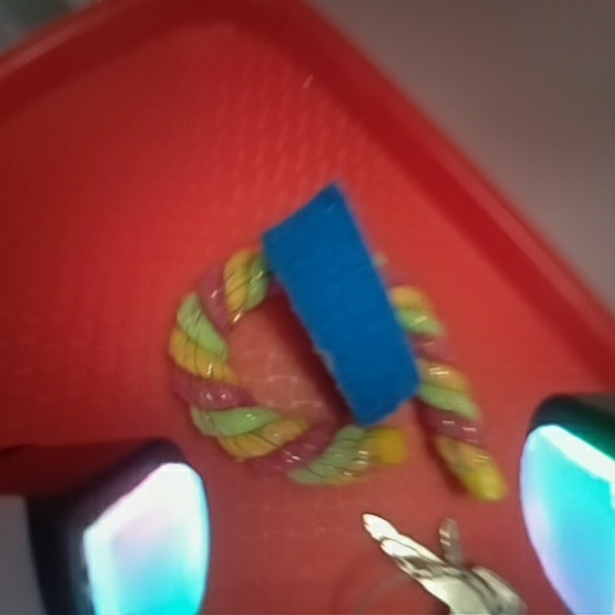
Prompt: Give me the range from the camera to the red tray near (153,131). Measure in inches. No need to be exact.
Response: 6 inches

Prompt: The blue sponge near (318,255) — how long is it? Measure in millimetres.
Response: 66 millimetres

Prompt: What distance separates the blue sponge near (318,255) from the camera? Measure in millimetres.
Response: 123 millimetres

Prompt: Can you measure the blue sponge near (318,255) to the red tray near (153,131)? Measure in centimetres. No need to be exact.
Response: 9 centimetres

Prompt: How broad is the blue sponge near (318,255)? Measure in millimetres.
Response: 26 millimetres

